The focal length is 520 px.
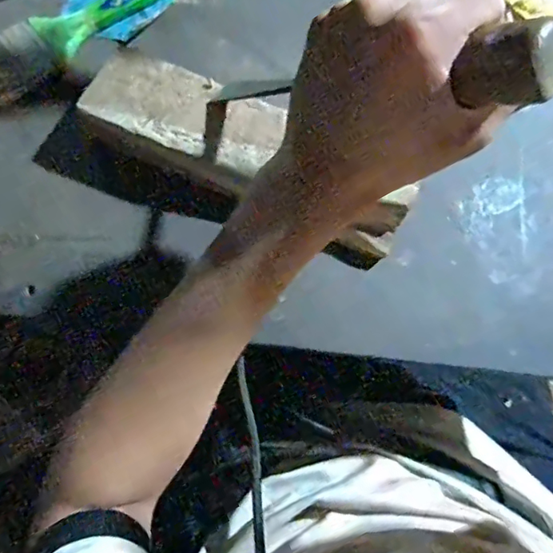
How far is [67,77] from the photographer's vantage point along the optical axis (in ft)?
1.34

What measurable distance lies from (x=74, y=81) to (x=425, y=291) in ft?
1.06

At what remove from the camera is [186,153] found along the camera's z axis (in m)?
0.36

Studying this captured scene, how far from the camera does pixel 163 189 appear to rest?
373 mm

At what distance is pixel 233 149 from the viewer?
14.30 inches

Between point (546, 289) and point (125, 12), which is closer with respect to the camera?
point (546, 289)

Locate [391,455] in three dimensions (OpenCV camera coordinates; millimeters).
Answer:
(90, 142, 420)

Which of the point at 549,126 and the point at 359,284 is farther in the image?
the point at 549,126

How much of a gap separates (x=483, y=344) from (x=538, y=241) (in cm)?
9.3

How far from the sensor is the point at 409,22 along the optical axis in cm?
20.9

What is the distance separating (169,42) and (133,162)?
130 mm

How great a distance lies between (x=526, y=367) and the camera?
359 millimetres

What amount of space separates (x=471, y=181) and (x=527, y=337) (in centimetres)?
12.2

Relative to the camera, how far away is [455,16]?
0.21 metres

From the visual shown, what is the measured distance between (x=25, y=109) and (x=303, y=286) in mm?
266

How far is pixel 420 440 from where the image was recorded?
0.43 meters

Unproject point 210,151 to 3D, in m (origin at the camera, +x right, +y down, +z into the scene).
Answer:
(-0.047, -0.089, 0.361)

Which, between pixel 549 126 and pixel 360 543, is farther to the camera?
pixel 549 126

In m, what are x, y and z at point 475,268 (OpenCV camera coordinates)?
(0.142, -0.006, 0.386)

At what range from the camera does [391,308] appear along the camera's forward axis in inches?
14.68

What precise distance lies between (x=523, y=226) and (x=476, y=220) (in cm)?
3.4
